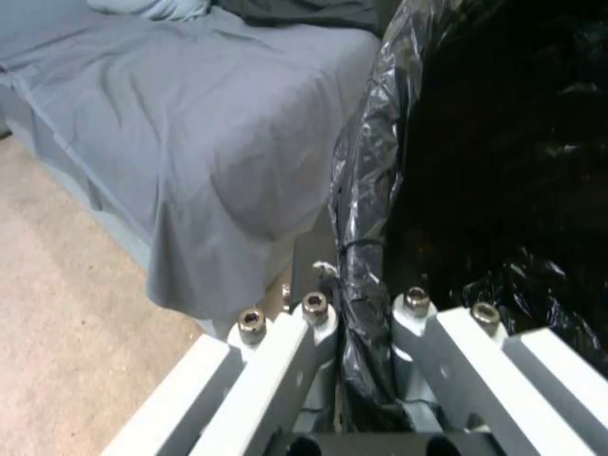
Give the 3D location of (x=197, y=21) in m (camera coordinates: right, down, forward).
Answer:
(-0.289, -0.433, 0.841)

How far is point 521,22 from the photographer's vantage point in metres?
0.152

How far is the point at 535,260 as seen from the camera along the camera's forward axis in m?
0.214

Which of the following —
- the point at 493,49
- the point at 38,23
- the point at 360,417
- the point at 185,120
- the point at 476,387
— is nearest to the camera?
the point at 476,387

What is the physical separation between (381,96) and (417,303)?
55mm

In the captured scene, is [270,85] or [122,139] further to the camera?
[270,85]

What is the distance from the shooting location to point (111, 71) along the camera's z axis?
636mm

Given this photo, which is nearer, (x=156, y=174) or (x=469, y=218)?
(x=469, y=218)

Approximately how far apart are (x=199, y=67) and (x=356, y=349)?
61.5 cm

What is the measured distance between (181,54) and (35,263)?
0.560 meters

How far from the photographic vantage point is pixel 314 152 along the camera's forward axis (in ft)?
1.778

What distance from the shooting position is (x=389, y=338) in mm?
98

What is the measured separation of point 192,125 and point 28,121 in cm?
48.5

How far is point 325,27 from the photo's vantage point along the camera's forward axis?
0.658m

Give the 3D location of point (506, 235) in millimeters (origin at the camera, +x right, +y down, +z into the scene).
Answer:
(141, 1, 216)

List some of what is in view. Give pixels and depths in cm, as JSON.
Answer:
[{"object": "crinkly liner", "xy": [506, 158], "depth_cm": 19.8}]

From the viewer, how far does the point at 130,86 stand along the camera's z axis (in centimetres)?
56.6

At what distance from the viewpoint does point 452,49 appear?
0.467ft
